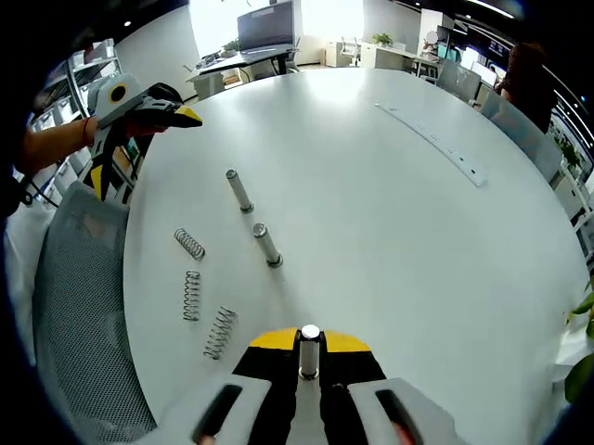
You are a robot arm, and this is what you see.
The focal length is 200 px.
> please estimate depth for point [425, 266]
Tell me briefly.
17.9 cm or so.
> How far into the scene is point [276, 323], counting from the camera? Tell me briefly.
Close to 16.4 cm.
> How far is point [444, 281] from point [276, 323]? Tell me briefly.
~17.6 cm
> For this image, determine the depth of point [294, 206]. Tell me briefly.
Estimated at 22.6 cm.
> Along the viewing direction, how far away is point [230, 297]? Tell me briefly.
About 17.7 cm.
> how about point [210, 236], is it farther than 14 cm from the camera
yep
> Estimate the distance that separates point [230, 297] and point [210, 236]. Tell me briefly.
Best guess: 7.9 cm.
> How far into the scene is point [166, 317], counting from the camera? Tell me briefly.
Close to 16.5 cm.
